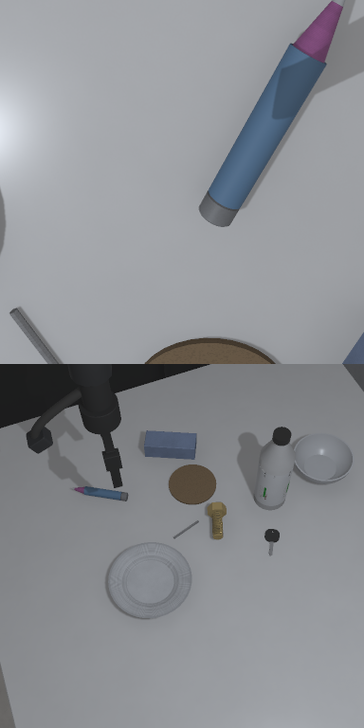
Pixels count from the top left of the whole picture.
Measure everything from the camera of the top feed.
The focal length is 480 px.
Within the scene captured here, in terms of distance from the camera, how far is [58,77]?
21.1 cm

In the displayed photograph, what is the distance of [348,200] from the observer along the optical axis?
0.737 feet

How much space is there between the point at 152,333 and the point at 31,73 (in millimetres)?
152

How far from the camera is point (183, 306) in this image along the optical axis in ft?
0.854

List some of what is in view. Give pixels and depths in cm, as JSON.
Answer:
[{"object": "marker", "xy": [272, 116], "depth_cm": 19.3}]

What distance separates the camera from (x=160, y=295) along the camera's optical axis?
0.848 feet

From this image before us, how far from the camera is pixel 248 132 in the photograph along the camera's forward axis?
20.0cm

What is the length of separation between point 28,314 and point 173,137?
0.442 feet

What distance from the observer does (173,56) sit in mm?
203

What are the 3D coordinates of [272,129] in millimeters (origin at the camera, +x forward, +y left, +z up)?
(195, -37, 22)

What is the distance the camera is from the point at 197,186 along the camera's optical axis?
22.8cm

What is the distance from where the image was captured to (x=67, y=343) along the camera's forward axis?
0.913ft

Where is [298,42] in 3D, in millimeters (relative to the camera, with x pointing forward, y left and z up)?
(185, -46, 55)
